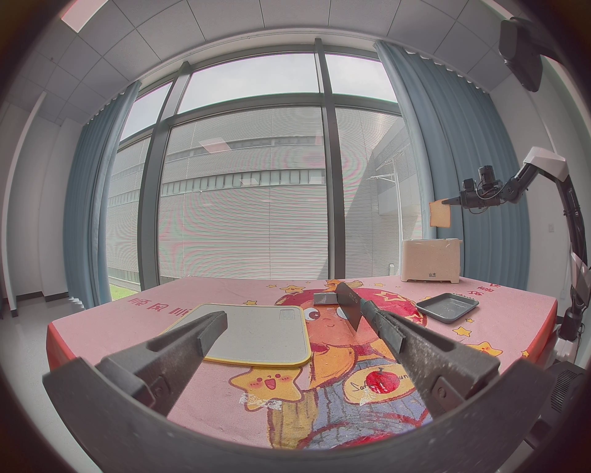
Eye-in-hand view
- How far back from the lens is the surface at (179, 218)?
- 40.4 inches.
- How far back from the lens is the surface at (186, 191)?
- 40.5 inches.
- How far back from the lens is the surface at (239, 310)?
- 13.0 inches.
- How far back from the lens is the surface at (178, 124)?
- 41.0 inches.
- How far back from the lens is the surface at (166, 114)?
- 39.2 inches.
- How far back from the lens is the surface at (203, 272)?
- 40.2 inches.
